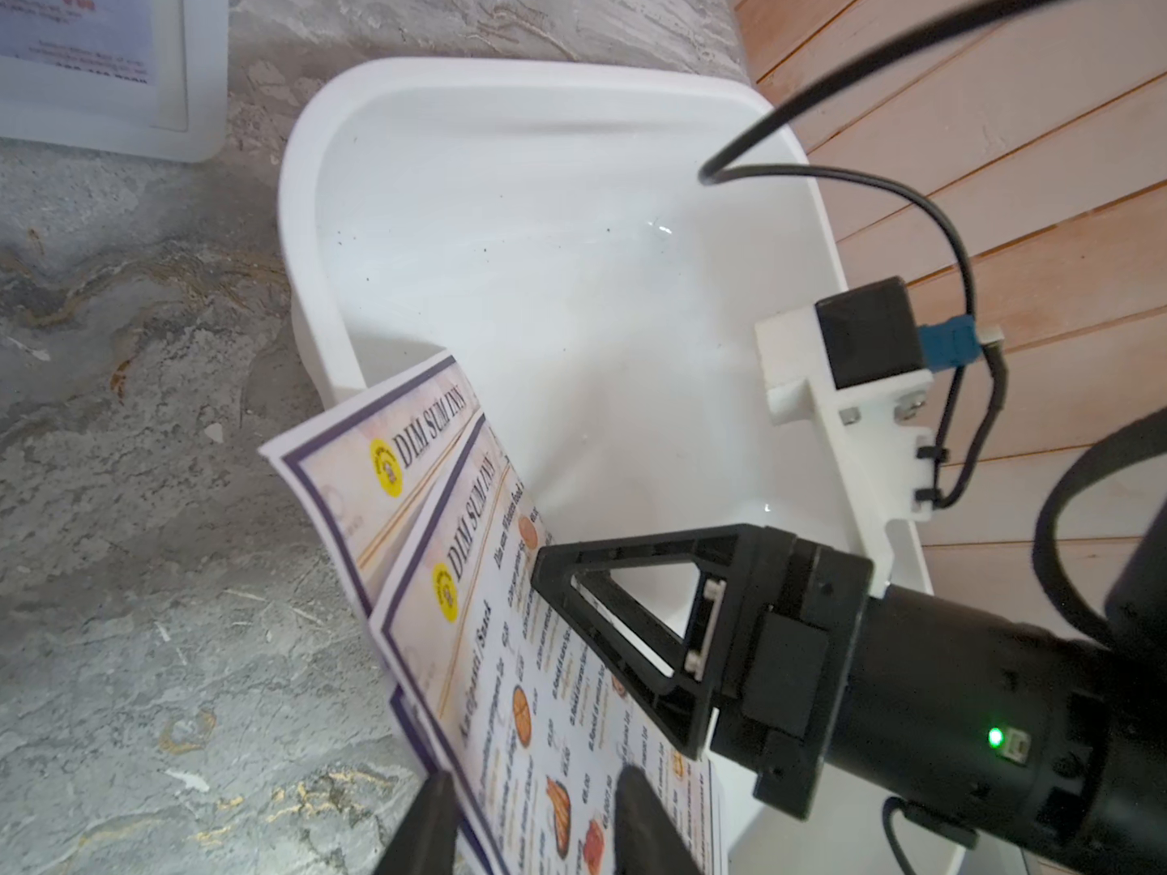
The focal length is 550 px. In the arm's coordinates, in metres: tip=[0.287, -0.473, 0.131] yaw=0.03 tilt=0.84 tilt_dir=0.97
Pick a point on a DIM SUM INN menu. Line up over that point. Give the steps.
DIM SUM INN menu: at (512, 710)
Spot straight below the gripper: (474, 757)
Gap right in the picture ≈ 0.020 m
Gap up in the picture ≈ 0.003 m
Picture right, in the arm's axes = (cos(yaw), sin(yaw)) = (cos(0.03), sin(0.03)) = (1.000, 0.030)
Picture up, in the arm's axes = (-sin(yaw), cos(yaw)) = (-0.030, 1.000)
Move = gap right · picture right + gap up · picture up = 0.020 · (1.000, 0.030) + 0.003 · (-0.030, 1.000) = (0.020, 0.004) m
New position = tip + move = (0.287, -0.473) + (0.020, 0.004) = (0.307, -0.469) m
Length of the move = √(0.020² + 0.004²) = 0.02040 m
Lined up before moving (within 0.02 m)? 0.02040 ≥ 0.02, so no
